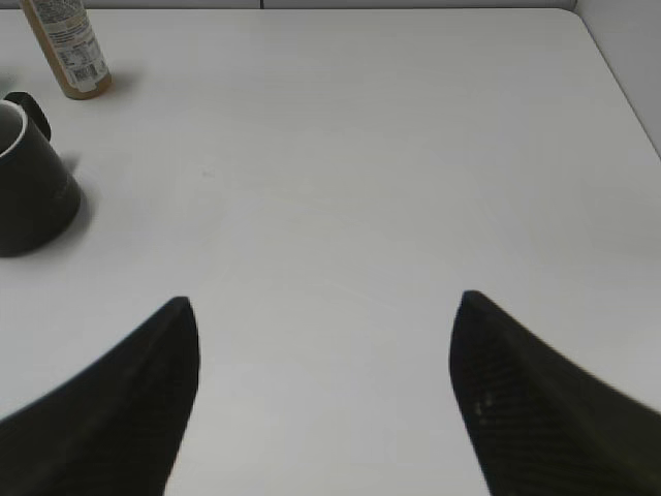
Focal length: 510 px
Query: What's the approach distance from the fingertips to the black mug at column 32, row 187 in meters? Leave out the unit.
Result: 0.253
